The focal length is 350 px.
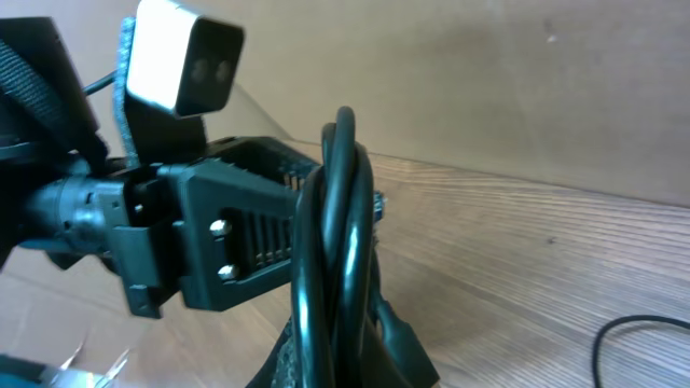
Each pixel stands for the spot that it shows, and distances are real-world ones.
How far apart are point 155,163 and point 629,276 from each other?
0.430 metres

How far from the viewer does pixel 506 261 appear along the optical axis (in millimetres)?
431

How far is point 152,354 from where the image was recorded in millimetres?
808

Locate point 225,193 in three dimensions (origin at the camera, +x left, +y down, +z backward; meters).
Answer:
(0.047, 0.001, -0.142)

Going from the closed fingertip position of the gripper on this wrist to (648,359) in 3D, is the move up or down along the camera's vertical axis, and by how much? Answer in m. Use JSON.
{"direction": "down", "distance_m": 0.114}

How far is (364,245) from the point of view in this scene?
3.08 inches

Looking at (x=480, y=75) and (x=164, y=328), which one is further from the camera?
(x=164, y=328)

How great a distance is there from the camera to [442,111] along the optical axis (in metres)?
0.456

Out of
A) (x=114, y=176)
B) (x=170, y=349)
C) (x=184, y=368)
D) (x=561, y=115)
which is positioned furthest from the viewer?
(x=170, y=349)

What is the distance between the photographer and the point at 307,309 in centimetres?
6.7

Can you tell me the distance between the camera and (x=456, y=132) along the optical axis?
479mm

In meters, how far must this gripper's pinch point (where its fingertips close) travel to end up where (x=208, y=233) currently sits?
0.078

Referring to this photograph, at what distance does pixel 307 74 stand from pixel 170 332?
66.3cm

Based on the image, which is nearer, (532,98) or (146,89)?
(146,89)

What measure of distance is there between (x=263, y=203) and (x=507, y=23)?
0.900 ft

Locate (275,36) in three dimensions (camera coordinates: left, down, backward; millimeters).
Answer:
(104, -244, -545)

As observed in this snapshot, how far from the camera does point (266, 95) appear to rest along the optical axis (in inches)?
31.44

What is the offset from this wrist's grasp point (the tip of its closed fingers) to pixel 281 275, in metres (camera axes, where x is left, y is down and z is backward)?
(0.027, 0.002, -0.061)

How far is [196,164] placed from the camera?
149mm

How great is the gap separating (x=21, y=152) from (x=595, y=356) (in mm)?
462

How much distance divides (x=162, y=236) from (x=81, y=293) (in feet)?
2.841

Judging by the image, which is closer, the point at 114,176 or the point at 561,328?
the point at 114,176

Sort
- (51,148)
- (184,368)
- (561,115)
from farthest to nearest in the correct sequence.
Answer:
(184,368) → (561,115) → (51,148)

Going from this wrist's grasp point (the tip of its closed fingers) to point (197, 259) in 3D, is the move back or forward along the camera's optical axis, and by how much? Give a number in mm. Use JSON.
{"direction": "forward", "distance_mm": 53}

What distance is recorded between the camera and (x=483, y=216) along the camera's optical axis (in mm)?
484

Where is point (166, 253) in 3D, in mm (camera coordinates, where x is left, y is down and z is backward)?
(75, 26, -149)

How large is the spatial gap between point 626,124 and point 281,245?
0.335 metres
